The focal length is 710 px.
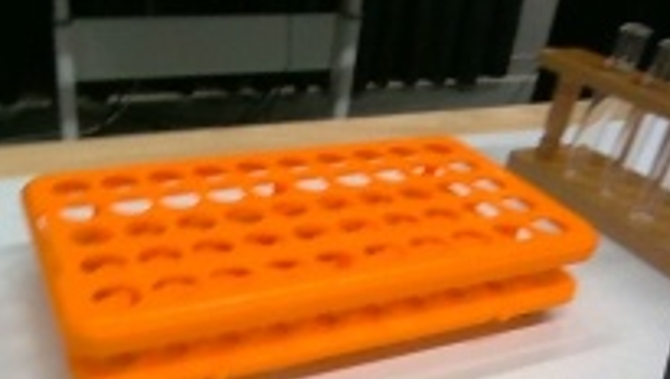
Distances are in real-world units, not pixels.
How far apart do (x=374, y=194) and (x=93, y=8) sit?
1.877m

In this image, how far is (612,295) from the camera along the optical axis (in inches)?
15.26

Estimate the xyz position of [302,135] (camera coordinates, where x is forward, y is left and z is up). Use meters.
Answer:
(0.592, 0.029, 0.043)

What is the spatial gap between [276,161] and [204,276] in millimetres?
115

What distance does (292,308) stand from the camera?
0.876 feet

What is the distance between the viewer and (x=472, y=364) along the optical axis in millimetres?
317

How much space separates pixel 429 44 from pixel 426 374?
248.0cm

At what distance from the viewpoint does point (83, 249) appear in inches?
10.66

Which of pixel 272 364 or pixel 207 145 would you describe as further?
pixel 207 145

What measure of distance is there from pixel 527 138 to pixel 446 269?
1.033 ft

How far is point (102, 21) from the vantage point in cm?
169.2

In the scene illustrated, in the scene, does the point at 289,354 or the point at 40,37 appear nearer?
the point at 289,354

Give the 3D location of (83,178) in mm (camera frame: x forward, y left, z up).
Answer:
(326, 119, 6)

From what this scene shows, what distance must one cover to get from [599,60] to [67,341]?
1.249 ft

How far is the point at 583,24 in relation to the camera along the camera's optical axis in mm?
1632

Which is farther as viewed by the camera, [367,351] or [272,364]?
[367,351]

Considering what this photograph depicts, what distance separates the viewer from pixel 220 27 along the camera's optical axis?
182.1 centimetres

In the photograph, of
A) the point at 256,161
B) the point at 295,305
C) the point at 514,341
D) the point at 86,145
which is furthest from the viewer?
the point at 86,145

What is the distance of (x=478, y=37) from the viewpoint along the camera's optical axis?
2.792 metres

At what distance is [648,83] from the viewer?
0.435 meters

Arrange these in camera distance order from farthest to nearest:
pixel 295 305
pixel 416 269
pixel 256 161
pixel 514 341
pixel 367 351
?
pixel 256 161
pixel 514 341
pixel 367 351
pixel 416 269
pixel 295 305

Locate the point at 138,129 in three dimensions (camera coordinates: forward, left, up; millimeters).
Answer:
(2075, 583, 179)

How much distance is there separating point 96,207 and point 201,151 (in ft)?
0.779
